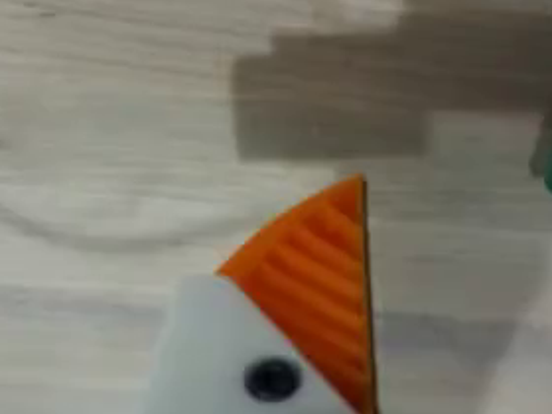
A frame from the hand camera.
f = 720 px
[request] Which lies at the greater depth: pixel column 50, row 353 or pixel column 432, row 95?
[reply] Pixel column 50, row 353 sits farther back.
[request] Would pixel column 50, row 338 be more than 0.5 meters from the camera in this shot? Reply YES or NO.
[reply] NO
[request] Tell me: pixel column 395, row 330 or pixel column 503, row 54, which is nearer the camera?
[reply] Pixel column 503, row 54 is closer to the camera.
[request] In three-dimensional space, how far apart are pixel column 503, row 54 and pixel column 194, row 245?
[reply] Looks like 0.132 meters.
[request] What distance is there between pixel column 395, row 330 and pixel column 432, row 95?
[reply] I'd say 0.096 meters.
[request] Pixel column 194, row 245 — depth?
[reply] Around 0.276 meters.
[request] In this picture, how far from the camera is pixel column 485, row 334?
[reply] Estimated at 0.281 meters.
